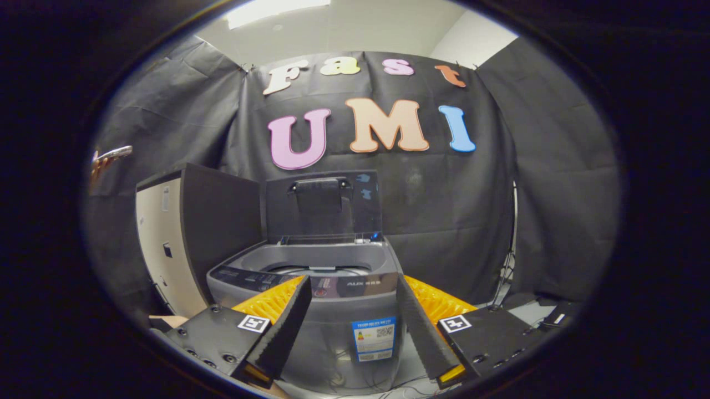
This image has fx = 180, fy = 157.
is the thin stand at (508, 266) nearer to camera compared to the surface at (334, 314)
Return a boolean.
false
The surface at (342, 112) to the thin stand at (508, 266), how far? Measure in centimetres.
121.7 centimetres
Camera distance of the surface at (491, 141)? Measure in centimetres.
66.5 centimetres
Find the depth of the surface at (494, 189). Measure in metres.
0.666 metres
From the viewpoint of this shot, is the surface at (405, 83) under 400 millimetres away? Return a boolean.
false
